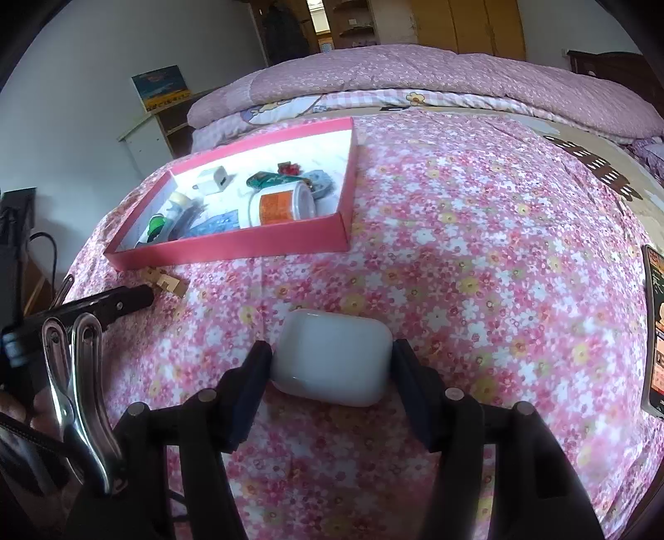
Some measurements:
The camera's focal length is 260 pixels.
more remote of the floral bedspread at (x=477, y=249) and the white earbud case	The floral bedspread.
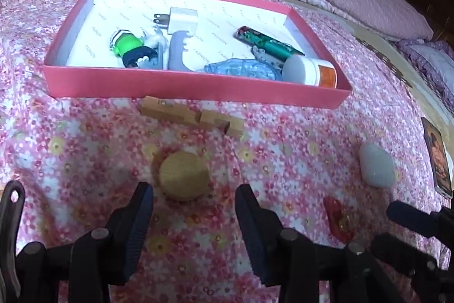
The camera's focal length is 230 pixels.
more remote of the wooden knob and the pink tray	The pink tray.
